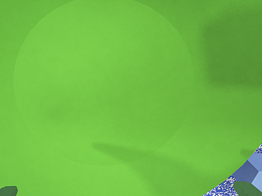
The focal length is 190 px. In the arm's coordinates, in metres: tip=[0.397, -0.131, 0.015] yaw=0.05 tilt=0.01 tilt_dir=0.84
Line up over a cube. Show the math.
Cube: pixel (252, 171)
Going straight down, the gripper lands at: (117, 128)
Offset right in the picture ≈ 0.101 m
Offset up in the picture ≈ -0.033 m
Picture right, in the arm's axes = (cos(yaw), sin(yaw)) = (cos(0.05), sin(0.05)) = (0.999, 0.050)
Picture up, in the arm's axes = (-sin(yaw), cos(yaw)) = (-0.050, 0.999)
Move = offset right × picture right + offset up × picture up = 0.101 × (0.999, 0.050) + (-0.033) × (-0.050, 0.999) = (0.103, -0.028) m
Target = tip + move = (0.397, -0.131) + (0.103, -0.028) = (0.500, -0.159) m
Distance to move = √(0.103² + (-0.028)²) = 0.107 m
Lined up already (within 0.02 m)? 0.107 ≥ 0.02, so no
